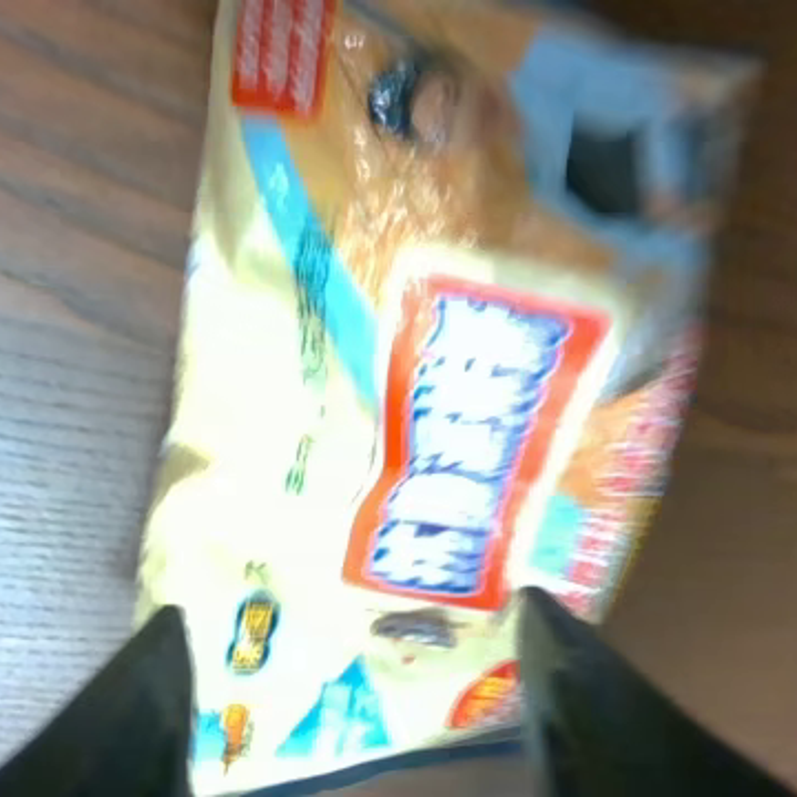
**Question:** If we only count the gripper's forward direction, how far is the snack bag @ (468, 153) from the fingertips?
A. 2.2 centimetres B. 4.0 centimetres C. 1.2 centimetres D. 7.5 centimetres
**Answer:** D

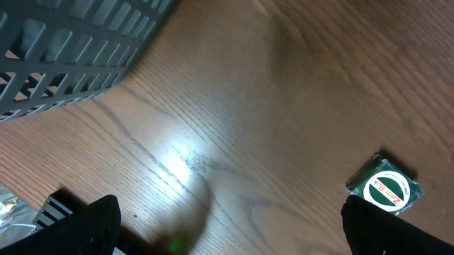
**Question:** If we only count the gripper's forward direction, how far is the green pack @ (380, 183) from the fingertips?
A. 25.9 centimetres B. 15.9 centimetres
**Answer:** B

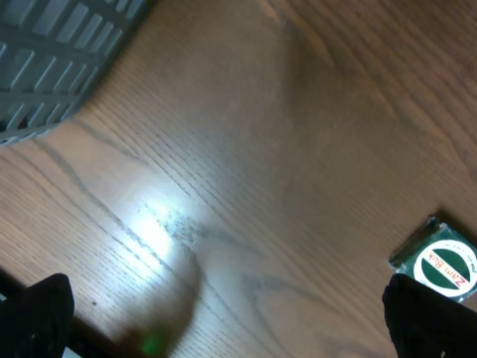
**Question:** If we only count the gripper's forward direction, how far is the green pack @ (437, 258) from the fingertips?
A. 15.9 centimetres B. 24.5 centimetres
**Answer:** A

